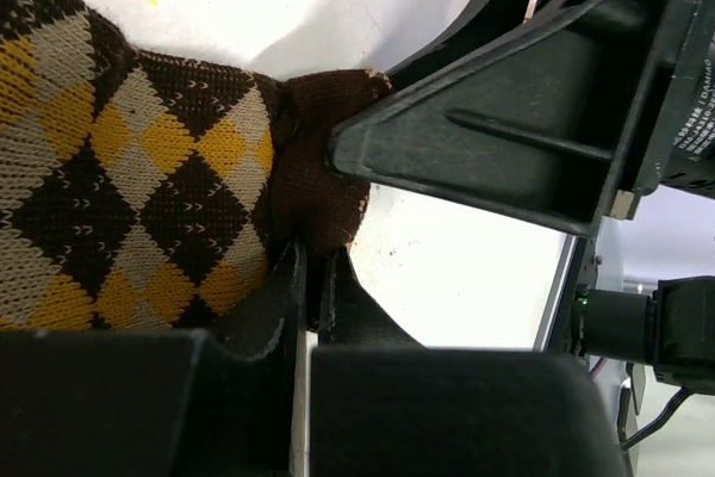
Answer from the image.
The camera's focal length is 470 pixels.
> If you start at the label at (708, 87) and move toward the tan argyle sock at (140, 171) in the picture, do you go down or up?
down
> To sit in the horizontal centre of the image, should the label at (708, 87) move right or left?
left
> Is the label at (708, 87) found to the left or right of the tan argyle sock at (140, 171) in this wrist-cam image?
right
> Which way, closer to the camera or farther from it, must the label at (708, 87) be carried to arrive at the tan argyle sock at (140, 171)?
closer
